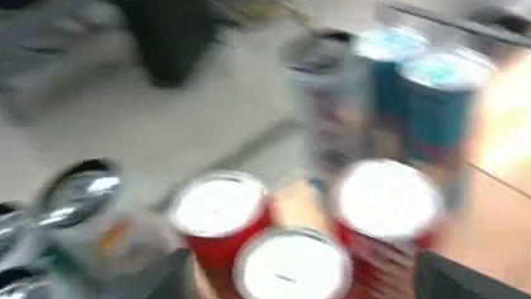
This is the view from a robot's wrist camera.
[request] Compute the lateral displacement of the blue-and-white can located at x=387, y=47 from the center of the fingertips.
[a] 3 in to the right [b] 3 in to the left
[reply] a
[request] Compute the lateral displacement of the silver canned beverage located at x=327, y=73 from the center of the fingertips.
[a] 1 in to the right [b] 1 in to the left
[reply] a
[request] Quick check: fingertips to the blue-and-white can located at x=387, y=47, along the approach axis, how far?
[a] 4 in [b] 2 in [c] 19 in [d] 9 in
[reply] d
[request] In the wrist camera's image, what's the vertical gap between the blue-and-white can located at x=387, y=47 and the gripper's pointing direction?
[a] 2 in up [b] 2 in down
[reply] a
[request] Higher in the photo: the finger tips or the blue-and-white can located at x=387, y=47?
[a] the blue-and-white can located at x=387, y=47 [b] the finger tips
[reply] a
